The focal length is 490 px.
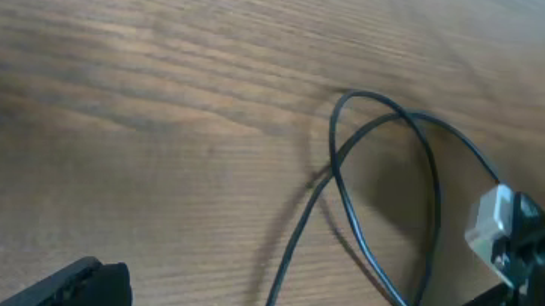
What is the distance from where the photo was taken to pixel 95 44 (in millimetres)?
297

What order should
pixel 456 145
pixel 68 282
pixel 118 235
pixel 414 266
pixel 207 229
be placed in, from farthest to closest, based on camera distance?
1. pixel 456 145
2. pixel 414 266
3. pixel 207 229
4. pixel 118 235
5. pixel 68 282

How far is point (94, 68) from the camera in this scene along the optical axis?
0.958ft

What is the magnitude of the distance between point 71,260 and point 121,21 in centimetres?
14.4

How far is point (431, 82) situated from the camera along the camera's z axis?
0.442 metres

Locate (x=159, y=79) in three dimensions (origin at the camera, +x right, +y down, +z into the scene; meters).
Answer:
(-0.068, -0.046, 0.309)

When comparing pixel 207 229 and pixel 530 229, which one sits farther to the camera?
pixel 207 229

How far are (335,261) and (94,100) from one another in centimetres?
17.8

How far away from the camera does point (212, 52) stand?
336 millimetres

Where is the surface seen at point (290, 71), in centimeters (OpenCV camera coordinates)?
(1.4, -6.1, 36.2)

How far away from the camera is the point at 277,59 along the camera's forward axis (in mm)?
361

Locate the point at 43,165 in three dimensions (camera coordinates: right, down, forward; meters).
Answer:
(-0.114, 0.005, 0.262)

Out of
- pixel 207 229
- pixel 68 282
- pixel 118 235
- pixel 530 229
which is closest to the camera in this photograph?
pixel 68 282

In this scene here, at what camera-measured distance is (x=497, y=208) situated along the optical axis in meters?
0.250

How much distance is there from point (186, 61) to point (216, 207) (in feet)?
0.319

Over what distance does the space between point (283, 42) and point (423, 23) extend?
0.596 ft

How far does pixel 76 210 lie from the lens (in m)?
0.262

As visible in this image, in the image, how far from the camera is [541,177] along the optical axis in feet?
1.576

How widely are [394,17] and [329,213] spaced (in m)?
0.219

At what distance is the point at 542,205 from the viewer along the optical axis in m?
0.463

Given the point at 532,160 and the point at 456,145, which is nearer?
the point at 456,145

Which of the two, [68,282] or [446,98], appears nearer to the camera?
[68,282]

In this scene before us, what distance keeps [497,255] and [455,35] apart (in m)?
0.316
